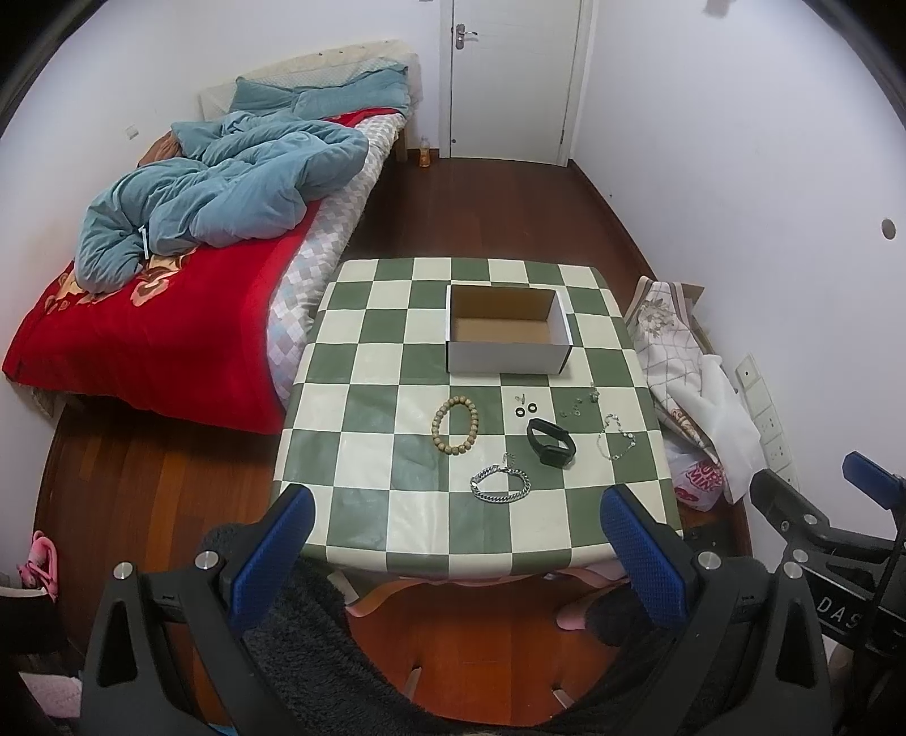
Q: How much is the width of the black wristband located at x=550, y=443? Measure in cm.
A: 7.0 cm
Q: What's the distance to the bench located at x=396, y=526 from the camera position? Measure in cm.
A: 39.6 cm
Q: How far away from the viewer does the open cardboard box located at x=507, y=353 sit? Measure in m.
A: 0.490 m
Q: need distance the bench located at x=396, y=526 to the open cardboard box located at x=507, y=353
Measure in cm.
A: 27.8 cm
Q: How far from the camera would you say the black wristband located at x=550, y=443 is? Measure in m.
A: 0.464 m
